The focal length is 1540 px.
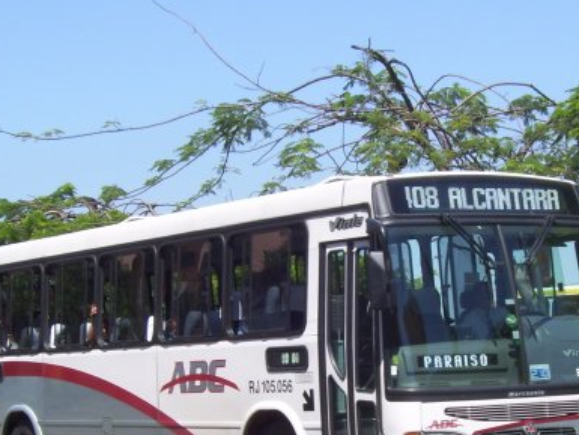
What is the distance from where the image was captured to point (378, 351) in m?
12.4

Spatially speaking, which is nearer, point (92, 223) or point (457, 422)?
point (457, 422)

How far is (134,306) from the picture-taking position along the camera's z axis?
16.1m

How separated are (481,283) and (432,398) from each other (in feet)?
3.55

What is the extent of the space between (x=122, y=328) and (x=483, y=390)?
200 inches

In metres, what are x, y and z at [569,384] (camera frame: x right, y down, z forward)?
(2.31, 1.38, 12.80)

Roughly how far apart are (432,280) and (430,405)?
3.40 ft

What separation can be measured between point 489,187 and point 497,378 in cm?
172

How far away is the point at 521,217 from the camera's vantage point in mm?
13199

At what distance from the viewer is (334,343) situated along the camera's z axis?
42.8 feet

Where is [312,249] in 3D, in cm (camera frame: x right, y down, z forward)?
(20, 28, 1345)

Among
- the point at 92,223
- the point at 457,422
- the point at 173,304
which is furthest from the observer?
the point at 92,223

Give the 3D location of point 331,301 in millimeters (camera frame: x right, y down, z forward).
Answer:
(359, 719, 13150)

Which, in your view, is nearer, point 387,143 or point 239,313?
point 239,313

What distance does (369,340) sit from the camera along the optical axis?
41.6 feet

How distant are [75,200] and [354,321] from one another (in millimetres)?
17545

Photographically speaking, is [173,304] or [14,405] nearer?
[173,304]

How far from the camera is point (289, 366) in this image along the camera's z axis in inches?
534

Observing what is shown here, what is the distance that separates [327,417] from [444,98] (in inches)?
456

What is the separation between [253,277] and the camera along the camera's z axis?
1426 centimetres

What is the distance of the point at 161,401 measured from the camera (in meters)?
15.5

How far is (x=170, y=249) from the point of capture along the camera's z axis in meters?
15.5

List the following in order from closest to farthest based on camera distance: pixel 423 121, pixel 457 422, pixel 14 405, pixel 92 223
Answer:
pixel 457 422
pixel 14 405
pixel 423 121
pixel 92 223
